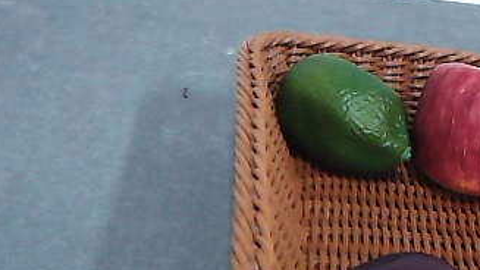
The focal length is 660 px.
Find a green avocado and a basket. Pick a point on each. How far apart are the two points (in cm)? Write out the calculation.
Green avocado: pixel (342, 116), depth ≈ 35.0 cm
Basket: pixel (306, 222), depth ≈ 33.7 cm
Difference in the image plane ≈ 5.8 cm
Depth difference = 35.0 - 33.7 = 1.3 cm
Straight-line distance = sqrt(difference in the image plane^2 + depth difference^2) = sqrt(5.8^2 + 1.3^2) = 5.9 cm
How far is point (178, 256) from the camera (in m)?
0.32
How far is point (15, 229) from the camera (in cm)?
31.6
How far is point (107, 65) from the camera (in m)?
0.48
